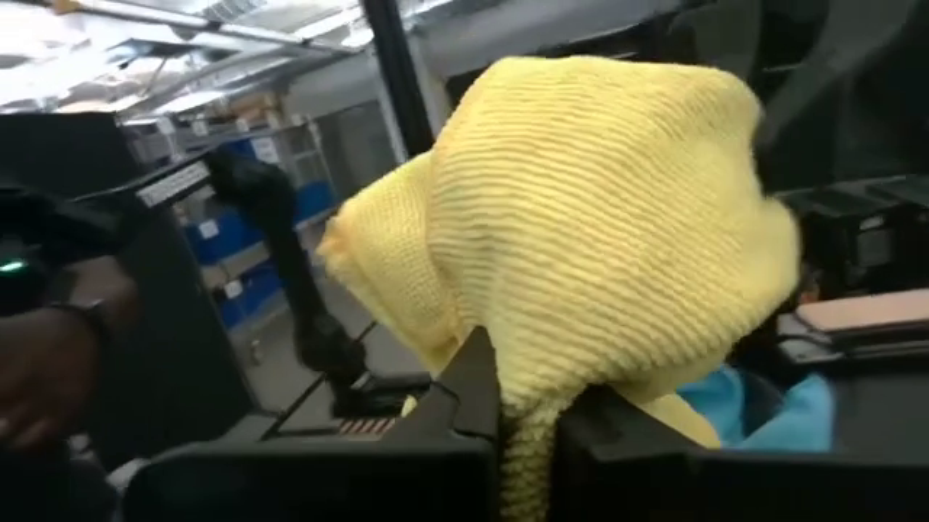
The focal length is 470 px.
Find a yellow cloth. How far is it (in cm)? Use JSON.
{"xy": [578, 231], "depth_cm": 8.5}
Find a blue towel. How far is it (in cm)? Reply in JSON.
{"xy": [799, 428], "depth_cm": 35.9}
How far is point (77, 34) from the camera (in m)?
3.561
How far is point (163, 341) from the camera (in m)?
2.283
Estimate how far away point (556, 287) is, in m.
0.083
